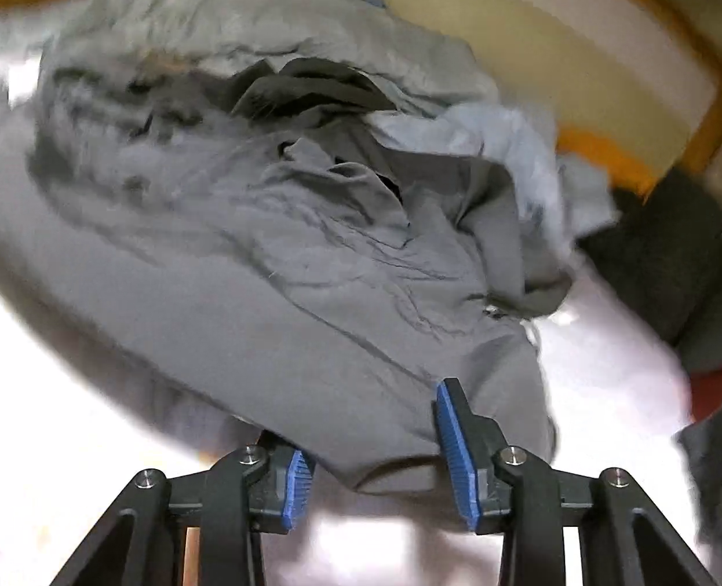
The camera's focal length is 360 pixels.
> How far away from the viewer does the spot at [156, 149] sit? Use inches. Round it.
10
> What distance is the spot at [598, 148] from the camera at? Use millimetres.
792
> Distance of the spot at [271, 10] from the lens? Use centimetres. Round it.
59
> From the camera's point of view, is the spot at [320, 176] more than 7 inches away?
Yep
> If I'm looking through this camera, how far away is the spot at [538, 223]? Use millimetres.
574
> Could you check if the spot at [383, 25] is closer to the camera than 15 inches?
Nope
